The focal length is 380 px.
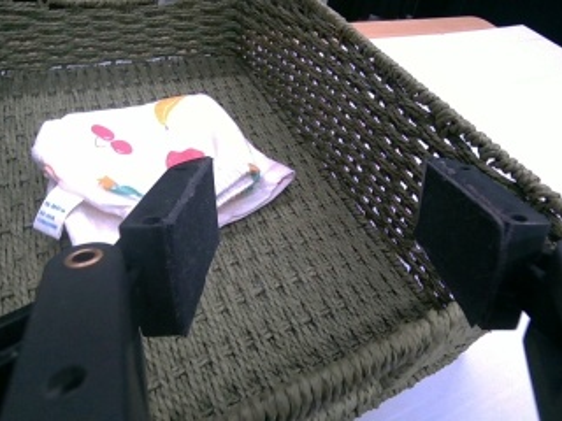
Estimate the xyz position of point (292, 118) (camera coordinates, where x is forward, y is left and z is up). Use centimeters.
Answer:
(34.7, -1.1, 8.4)

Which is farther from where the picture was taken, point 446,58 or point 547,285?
point 446,58

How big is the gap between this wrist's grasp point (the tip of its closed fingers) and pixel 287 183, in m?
0.175

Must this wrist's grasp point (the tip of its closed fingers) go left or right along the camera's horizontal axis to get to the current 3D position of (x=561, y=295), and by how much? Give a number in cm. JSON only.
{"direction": "right", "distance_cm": 4.0}

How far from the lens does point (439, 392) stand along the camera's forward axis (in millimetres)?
211

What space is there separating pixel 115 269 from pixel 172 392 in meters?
0.147

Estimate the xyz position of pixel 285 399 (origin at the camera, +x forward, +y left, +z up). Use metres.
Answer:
(0.096, -0.001, -0.048)

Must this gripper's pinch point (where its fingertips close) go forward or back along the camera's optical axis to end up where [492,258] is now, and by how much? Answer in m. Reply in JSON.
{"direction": "back", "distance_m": 0.029}

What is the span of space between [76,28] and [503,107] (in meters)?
0.465

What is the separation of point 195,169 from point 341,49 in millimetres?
191

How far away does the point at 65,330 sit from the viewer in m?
0.059

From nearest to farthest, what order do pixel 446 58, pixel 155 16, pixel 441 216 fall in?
pixel 441 216
pixel 155 16
pixel 446 58

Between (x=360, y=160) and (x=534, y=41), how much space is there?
0.575 meters

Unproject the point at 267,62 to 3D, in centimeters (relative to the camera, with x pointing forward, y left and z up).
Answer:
(36.6, 1.2, 14.2)

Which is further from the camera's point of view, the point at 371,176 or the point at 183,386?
the point at 371,176

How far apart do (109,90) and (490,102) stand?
427mm

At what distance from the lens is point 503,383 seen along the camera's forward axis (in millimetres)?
218

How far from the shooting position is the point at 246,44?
396 millimetres

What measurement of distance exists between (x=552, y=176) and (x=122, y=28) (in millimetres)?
440

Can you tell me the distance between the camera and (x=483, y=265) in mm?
81

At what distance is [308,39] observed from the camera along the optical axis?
0.950 feet

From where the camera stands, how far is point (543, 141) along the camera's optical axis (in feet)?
1.344

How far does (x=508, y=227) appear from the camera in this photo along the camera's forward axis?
2.93 inches

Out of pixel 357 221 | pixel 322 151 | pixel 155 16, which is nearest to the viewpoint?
pixel 357 221

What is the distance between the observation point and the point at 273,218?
277mm

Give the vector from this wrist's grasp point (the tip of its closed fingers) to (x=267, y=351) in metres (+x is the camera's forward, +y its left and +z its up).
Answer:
(0.105, 0.017, -0.083)

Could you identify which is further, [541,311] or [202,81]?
[202,81]
